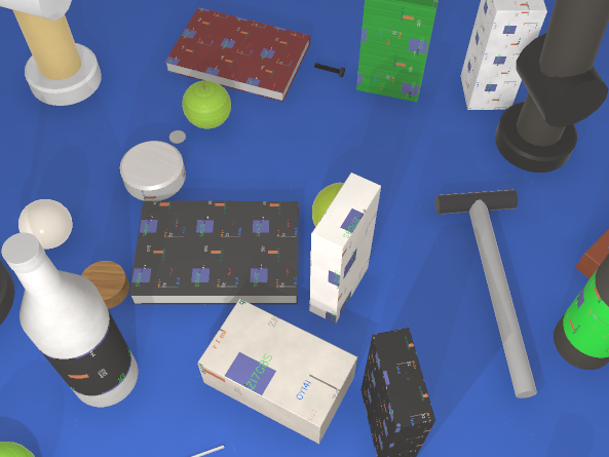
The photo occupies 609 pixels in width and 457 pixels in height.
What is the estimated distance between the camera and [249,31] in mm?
1138

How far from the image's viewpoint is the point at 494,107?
107.5cm

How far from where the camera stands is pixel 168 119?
1066mm

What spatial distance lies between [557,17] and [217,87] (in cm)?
46.8

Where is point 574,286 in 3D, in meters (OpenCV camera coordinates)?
(0.356, 0.076, 0.919)

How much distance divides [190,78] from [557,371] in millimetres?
684

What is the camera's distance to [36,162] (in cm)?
102.2

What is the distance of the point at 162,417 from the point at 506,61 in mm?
662

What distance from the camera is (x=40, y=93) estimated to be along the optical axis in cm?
106.0

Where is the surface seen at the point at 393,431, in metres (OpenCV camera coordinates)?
(0.085, 0.193, 0.671)

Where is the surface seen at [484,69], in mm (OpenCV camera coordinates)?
(258, -228, 1005)

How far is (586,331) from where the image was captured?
794 mm

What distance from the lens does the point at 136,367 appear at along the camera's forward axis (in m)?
0.849

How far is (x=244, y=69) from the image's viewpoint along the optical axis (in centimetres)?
109.4

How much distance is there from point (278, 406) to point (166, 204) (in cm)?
32.9

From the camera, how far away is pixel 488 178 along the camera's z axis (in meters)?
1.011

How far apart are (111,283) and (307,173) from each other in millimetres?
311

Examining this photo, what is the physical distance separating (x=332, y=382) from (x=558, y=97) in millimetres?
454
